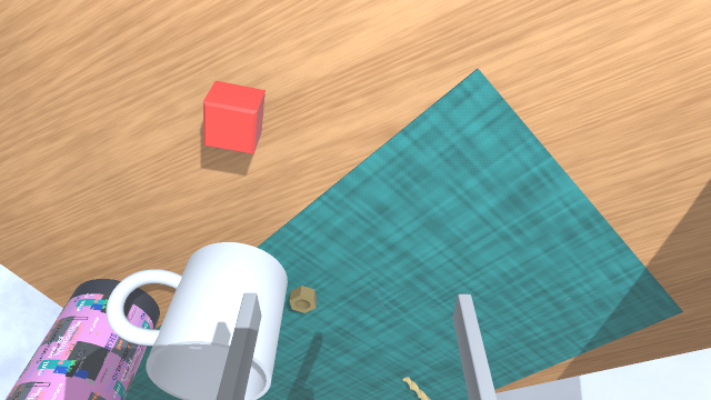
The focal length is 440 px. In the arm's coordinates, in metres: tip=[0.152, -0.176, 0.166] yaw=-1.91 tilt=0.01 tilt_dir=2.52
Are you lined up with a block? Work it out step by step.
Block: at (233, 117)
Going straight down, the gripper lands at: (358, 105)
Offset right in the image ~ -0.064 m
Offset up in the image ~ 0.007 m, after correcting for the viewing angle (in raw pixels, the point is below the landing spot)
Image right, in the arm's axes = (cos(yaw), sin(yaw)) = (cos(-1.91), sin(-1.91)) = (-0.333, -0.943)
Image up, in the arm's axes = (-sin(yaw), cos(yaw)) = (0.943, -0.333)
Move = offset right * image right + offset up * image up = -0.064 * (-0.333, -0.943) + 0.007 * (0.943, -0.333) = (0.028, 0.058) m
Goal = tip + move = (0.152, -0.176) + (0.028, 0.058) = (0.180, -0.118) m
Length of the move = sqrt(0.028**2 + 0.058**2) = 0.064 m
Lined up (within 0.02 m)? 0.064 >= 0.02, so no
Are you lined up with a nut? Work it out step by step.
Nut: at (303, 299)
Going straight down, the gripper lands at: (358, 105)
Offset right in the image ~ -0.041 m
Offset up in the image ~ -0.160 m
Image right, in the arm's axes = (cos(yaw), sin(yaw)) = (cos(-1.91), sin(-1.91)) = (-0.333, -0.943)
Image up, in the arm's axes = (-sin(yaw), cos(yaw)) = (0.943, -0.333)
Move = offset right * image right + offset up * image up = -0.041 * (-0.333, -0.943) + (-0.160) * (0.943, -0.333) = (-0.137, 0.092) m
Goal = tip + move = (0.152, -0.176) + (-0.137, 0.092) = (0.015, -0.084) m
Length of the move = sqrt((-0.137)**2 + 0.092**2) = 0.165 m
Lined up (within 0.02 m)? 0.165 >= 0.02, so no
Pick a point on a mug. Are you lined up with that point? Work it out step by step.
Mug: at (207, 319)
Going straight down, the gripper lands at: (358, 105)
Offset right in the image ~ -0.091 m
Offset up in the image ~ -0.108 m
Image right, in the arm's axes = (cos(yaw), sin(yaw)) = (cos(-1.91), sin(-1.91)) = (-0.333, -0.943)
Image up, in the arm's axes = (-sin(yaw), cos(yaw)) = (0.943, -0.333)
Move = offset right * image right + offset up * image up = -0.091 * (-0.333, -0.943) + (-0.108) * (0.943, -0.333) = (-0.072, 0.122) m
Goal = tip + move = (0.152, -0.176) + (-0.072, 0.122) = (0.080, -0.054) m
Length of the move = sqrt((-0.072)**2 + 0.122**2) = 0.142 m
Lined up (within 0.02 m)? 0.142 >= 0.02, so no
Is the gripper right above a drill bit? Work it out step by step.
Drill bit: at (417, 389)
Going straight down, the gripper lands at: (358, 105)
Offset right in the image ~ 0.061 m
Offset up in the image ~ -0.305 m
Image right, in the arm's axes = (cos(yaw), sin(yaw)) = (cos(-1.91), sin(-1.91)) = (-0.333, -0.943)
Image up, in the arm's axes = (-sin(yaw), cos(yaw)) = (0.943, -0.333)
Move = offset right * image right + offset up * image up = 0.061 * (-0.333, -0.943) + (-0.305) * (0.943, -0.333) = (-0.308, 0.044) m
Goal = tip + move = (0.152, -0.176) + (-0.308, 0.044) = (-0.156, -0.132) m
Length of the move = sqrt((-0.308)**2 + 0.044**2) = 0.311 m
Lined up (within 0.02 m)? 0.311 >= 0.02, so no
